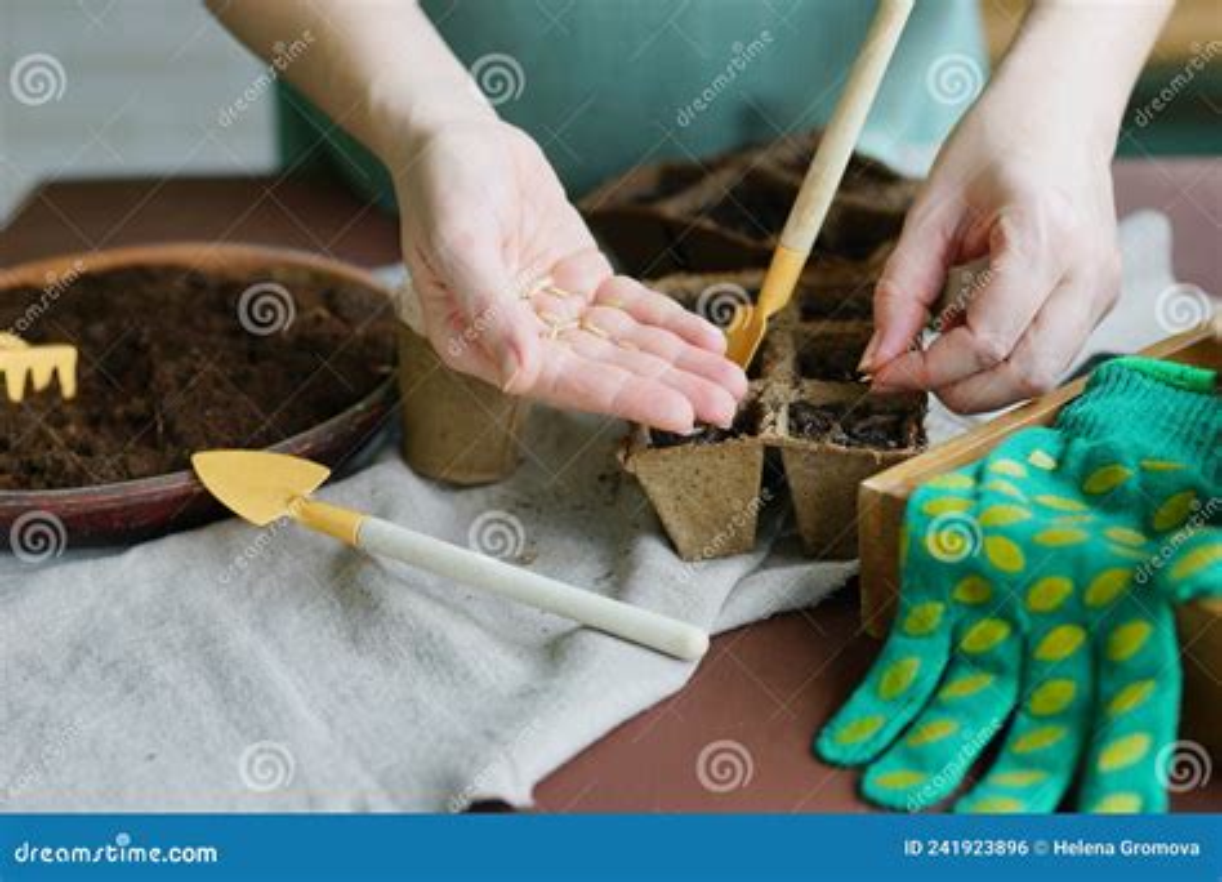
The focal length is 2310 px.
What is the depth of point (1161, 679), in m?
0.805
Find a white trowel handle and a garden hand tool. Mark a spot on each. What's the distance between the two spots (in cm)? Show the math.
White trowel handle: pixel (532, 589), depth: about 89.8 cm
Garden hand tool: pixel (372, 535), depth: about 93.7 cm
Offset in the image plane: about 6.9 cm
Depth offset = 93.7 - 89.8 = 3.9 cm
Straight-line distance = sqrt(offset in the image plane^2 + depth offset^2) = sqrt(6.9^2 + 3.9^2) = 7.9 cm
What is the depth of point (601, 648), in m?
0.883
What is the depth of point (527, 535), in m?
0.987
